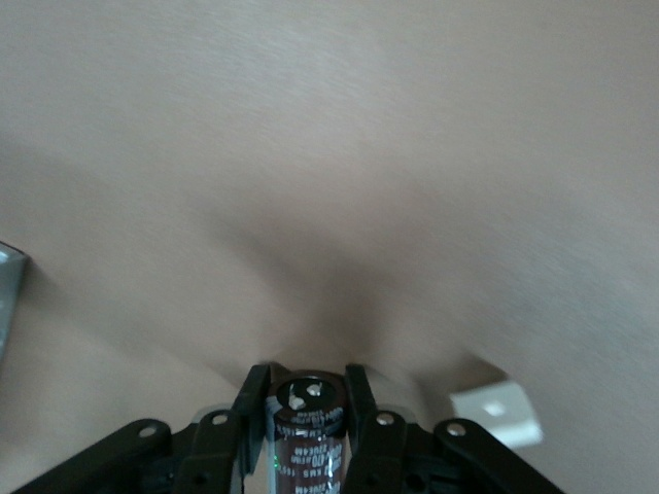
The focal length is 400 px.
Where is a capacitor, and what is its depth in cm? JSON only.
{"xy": [306, 431], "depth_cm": 12.8}
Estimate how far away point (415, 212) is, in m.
0.14
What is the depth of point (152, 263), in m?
0.15
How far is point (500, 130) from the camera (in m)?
0.13
